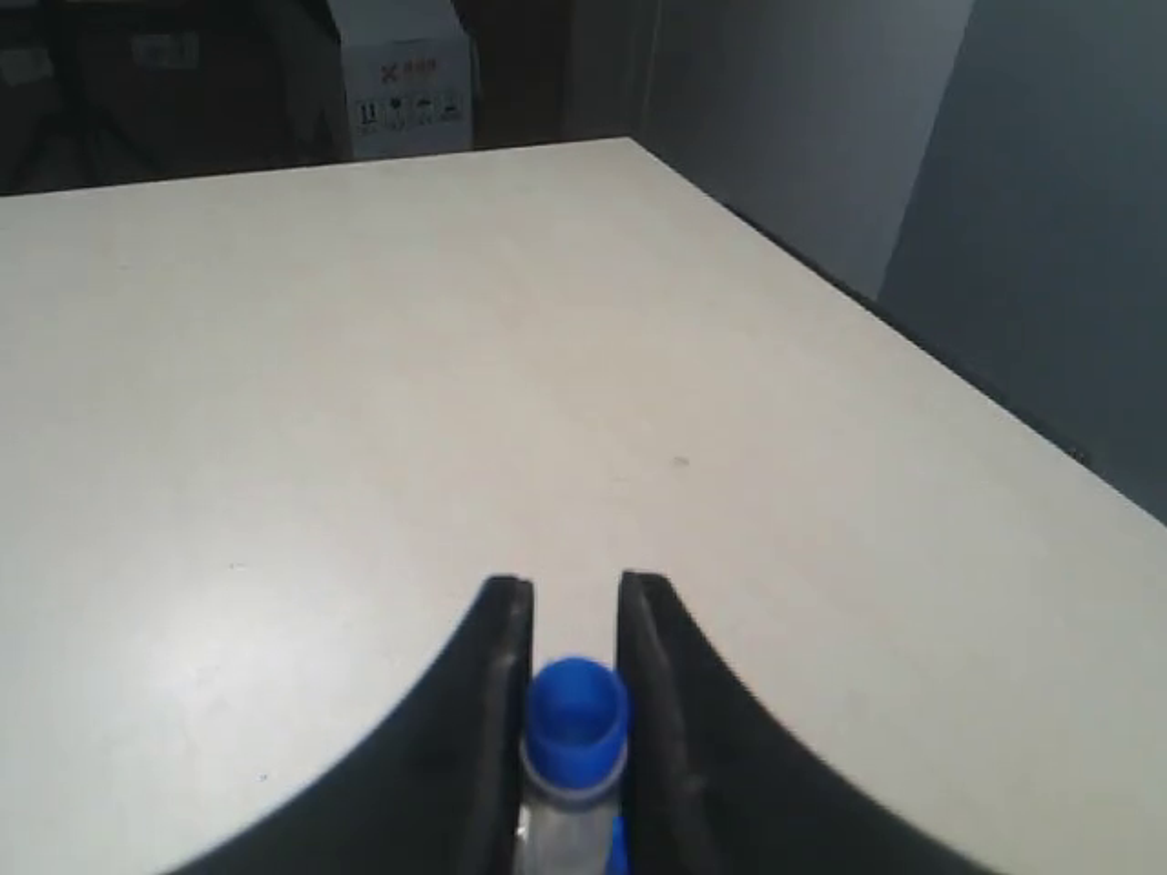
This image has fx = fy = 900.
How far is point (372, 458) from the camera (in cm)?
42.1
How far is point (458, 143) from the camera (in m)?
1.50
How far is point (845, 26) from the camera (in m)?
1.00
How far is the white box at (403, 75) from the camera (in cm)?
143.3
